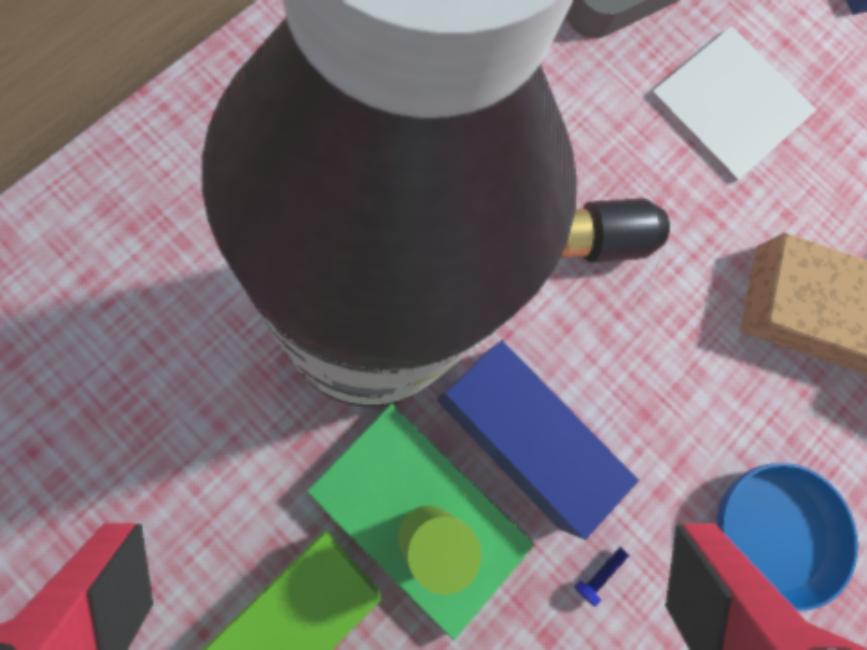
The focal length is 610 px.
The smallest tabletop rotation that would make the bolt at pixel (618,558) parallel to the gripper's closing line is 44 degrees.
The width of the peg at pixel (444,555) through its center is 0.8in.
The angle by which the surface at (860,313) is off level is 0 degrees.
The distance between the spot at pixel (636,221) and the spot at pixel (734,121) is 3.2in.
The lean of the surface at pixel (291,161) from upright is 29 degrees.
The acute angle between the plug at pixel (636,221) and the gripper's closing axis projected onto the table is 6 degrees.
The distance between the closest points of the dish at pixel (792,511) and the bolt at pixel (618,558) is 1.3in.
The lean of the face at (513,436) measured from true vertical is 90 degrees.
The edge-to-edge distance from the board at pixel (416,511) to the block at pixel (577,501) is 0.4in.
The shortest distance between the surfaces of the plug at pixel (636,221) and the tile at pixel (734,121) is 1.7in.
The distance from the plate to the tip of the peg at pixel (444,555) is 1.4in.
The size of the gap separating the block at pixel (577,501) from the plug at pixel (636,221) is 1.8in.
